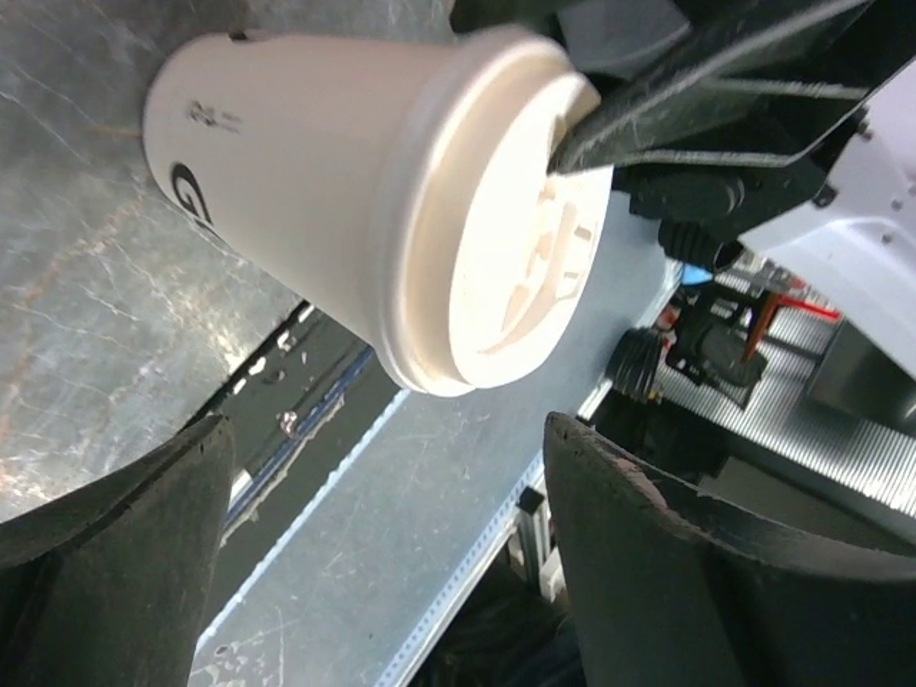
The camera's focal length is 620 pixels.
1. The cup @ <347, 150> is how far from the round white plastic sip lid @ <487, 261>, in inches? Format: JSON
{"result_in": 1.6}
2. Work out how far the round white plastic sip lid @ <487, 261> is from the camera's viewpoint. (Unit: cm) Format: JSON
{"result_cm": 14.2}
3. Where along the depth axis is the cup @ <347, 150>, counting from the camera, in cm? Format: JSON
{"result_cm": 13.6}
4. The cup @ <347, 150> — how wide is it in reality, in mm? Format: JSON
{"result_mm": 78}
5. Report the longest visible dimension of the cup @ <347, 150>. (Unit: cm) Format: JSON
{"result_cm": 12.4}
